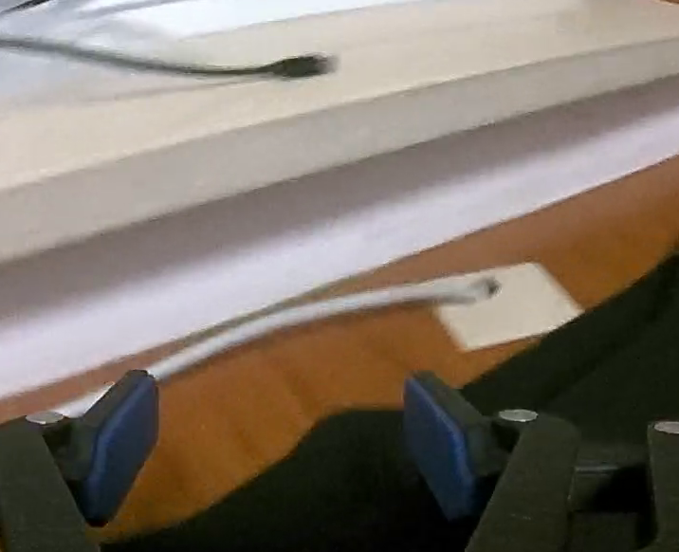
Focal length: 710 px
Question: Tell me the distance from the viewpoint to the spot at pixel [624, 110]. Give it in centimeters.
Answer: 44.5

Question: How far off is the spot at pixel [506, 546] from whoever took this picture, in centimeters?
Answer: 7.1

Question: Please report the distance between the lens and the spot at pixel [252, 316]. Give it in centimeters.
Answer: 33.9

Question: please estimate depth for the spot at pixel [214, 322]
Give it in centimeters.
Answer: 33.2

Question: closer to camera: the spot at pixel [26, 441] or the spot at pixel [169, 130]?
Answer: spot at pixel [26, 441]

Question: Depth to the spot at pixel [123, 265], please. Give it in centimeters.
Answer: 29.6

